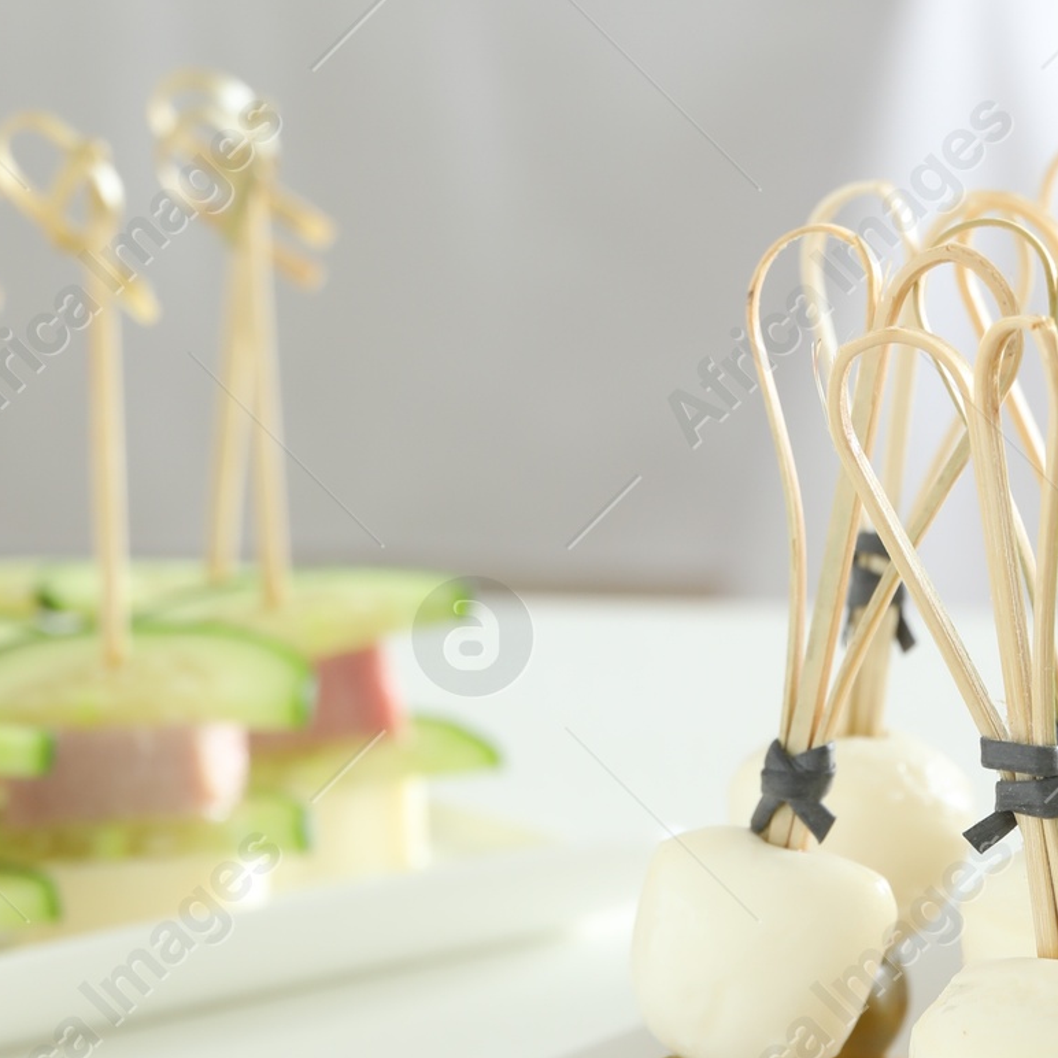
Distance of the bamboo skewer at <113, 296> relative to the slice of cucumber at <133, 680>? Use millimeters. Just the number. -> 43
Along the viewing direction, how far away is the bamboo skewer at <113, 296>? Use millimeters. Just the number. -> 580
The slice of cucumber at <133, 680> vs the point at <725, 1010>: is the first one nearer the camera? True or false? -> False
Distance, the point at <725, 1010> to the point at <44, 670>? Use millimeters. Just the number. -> 145
